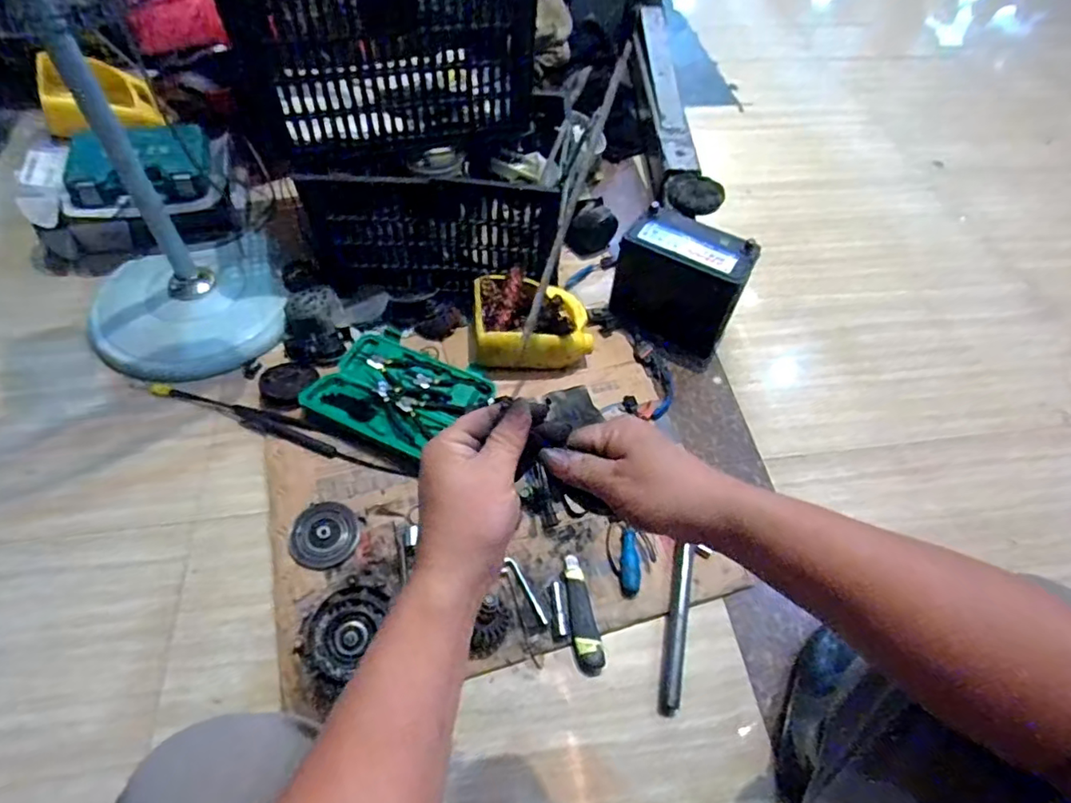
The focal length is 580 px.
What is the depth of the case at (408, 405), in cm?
104.0
